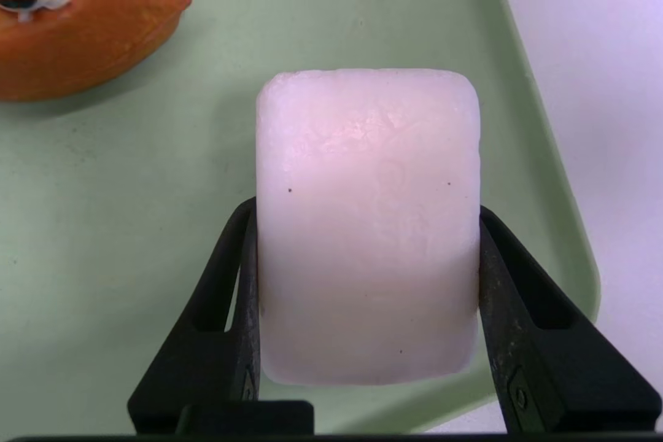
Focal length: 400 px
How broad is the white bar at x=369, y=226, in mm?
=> 63
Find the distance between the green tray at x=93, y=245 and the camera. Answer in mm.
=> 146
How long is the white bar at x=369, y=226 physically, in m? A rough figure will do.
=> 0.09
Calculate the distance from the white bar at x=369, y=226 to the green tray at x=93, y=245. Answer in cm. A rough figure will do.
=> 11
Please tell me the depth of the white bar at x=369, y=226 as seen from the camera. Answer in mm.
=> 108
